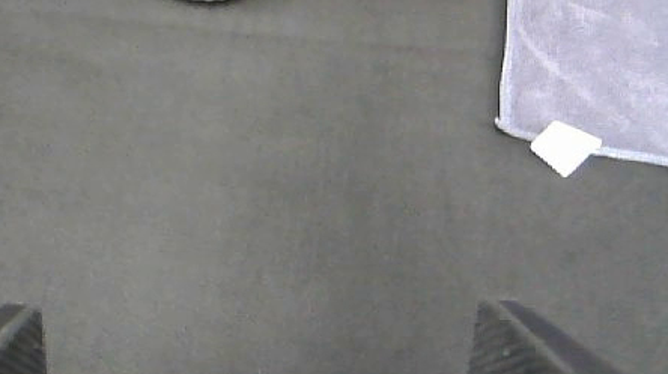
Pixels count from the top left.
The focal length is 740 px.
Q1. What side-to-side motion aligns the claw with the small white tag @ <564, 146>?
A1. 0.180 m right

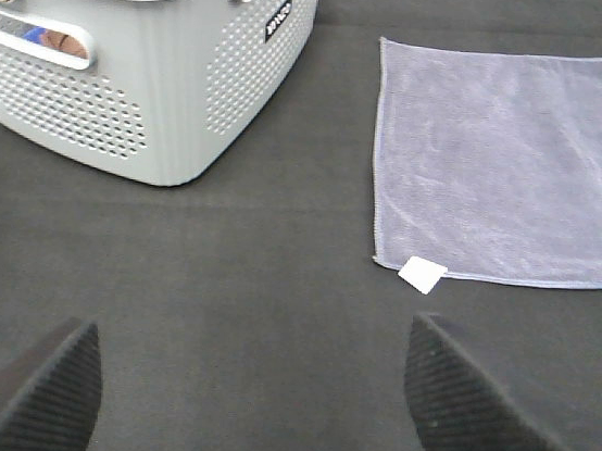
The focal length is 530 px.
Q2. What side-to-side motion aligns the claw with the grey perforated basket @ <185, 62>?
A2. 0.044 m left

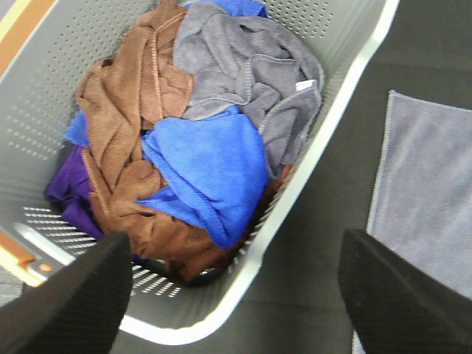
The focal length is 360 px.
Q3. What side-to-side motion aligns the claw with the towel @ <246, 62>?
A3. 0.019 m right

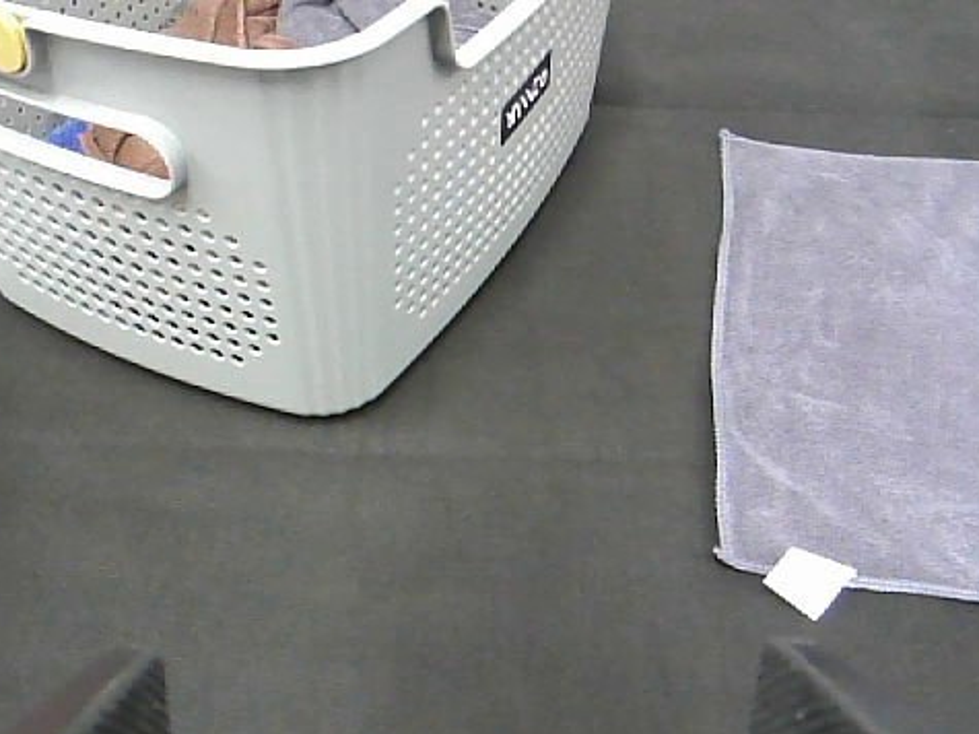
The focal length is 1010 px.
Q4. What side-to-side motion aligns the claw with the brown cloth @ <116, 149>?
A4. 0.139 m left

